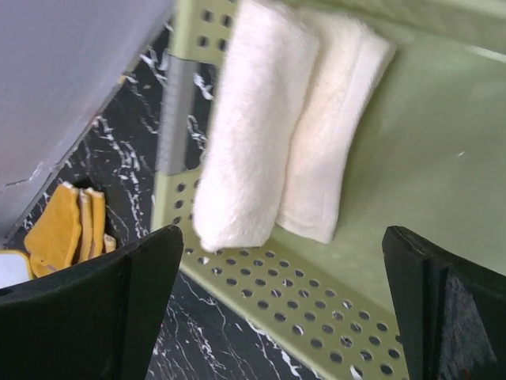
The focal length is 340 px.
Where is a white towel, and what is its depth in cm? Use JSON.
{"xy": [273, 47], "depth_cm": 19.6}
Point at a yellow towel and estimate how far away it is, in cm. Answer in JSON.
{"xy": [52, 237], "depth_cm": 47.2}
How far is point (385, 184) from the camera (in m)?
0.24
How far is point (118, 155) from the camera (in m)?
0.40
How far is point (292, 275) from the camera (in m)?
0.27
